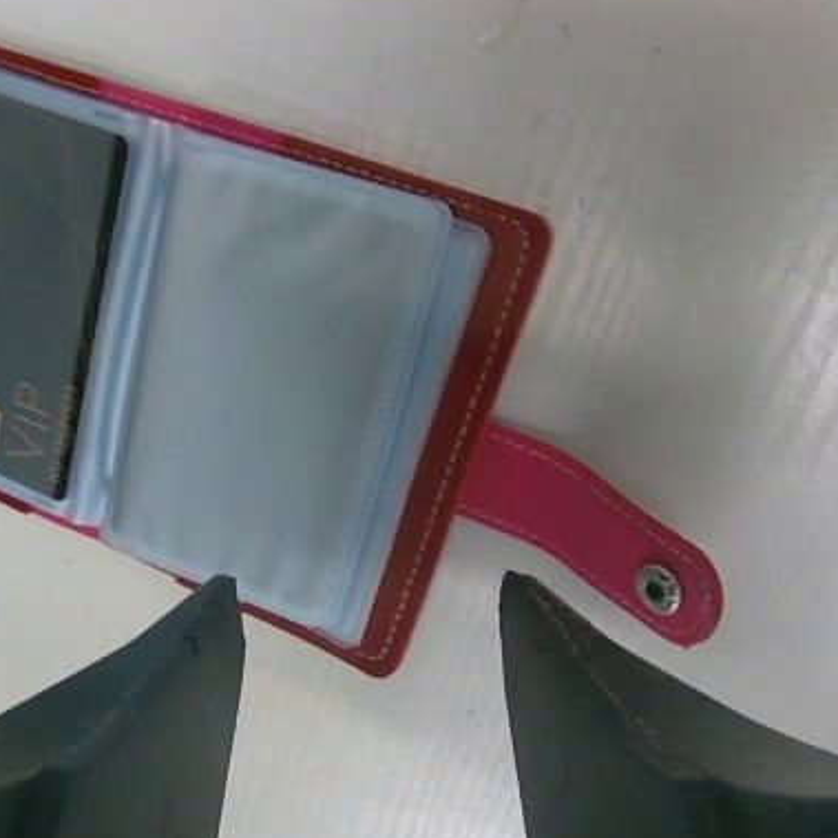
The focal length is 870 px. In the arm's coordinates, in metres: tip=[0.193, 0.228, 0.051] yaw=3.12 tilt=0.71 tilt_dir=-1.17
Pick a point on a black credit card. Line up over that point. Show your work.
Black credit card: at (16, 180)
Spot straight below the gripper: (431, 536)
Error right in the picture ≈ -0.095 m
Error up in the picture ≈ 0.074 m
Picture right, in the arm's axes = (cos(yaw), sin(yaw)) = (cos(3.12), sin(3.12)) = (-1.000, 0.022)
Picture up, in the arm's axes = (-sin(yaw), cos(yaw)) = (-0.022, -1.000)
Move = error right · picture right + error up · picture up = -0.095 · (-1.000, 0.022) + 0.074 · (-0.022, -1.000) = (0.093, -0.076) m
Goal = tip + move = (0.193, 0.228) + (0.093, -0.076) = (0.286, 0.152) m
Length of the move = √(0.093² + (-0.076)²) = 0.120 m
Already lined up (within 0.02 m)? 0.120 ≥ 0.02, so no
